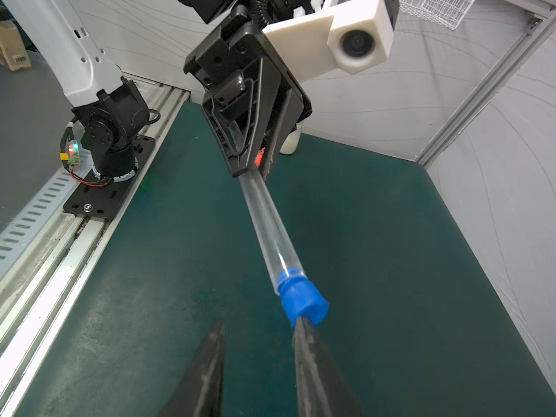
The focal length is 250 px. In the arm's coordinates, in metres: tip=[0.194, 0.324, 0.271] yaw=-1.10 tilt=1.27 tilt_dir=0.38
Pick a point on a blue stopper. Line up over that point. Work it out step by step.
Blue stopper: at (302, 300)
Where the gripper would land: (188, 414)
Error right in the picture ≈ 0.013 m
Error up in the picture ≈ 0.009 m
Picture right, in the arm's axes = (cos(yaw), sin(yaw)) = (cos(-1.10), sin(-1.10)) = (0.454, -0.891)
Picture up, in the arm's axes = (-sin(yaw), cos(yaw)) = (0.891, 0.454)
Move = error right * picture right + error up * picture up = 0.013 * (0.454, -0.891) + 0.009 * (0.891, 0.454) = (0.014, -0.007) m
New position = tip + move = (0.194, 0.324) + (0.014, -0.007) = (0.208, 0.317) m
Length of the move = sqrt(0.014^2 + (-0.007)^2) = 0.016 m
Already lined up (within 0.02 m)? 0.016 < 0.02, so yes
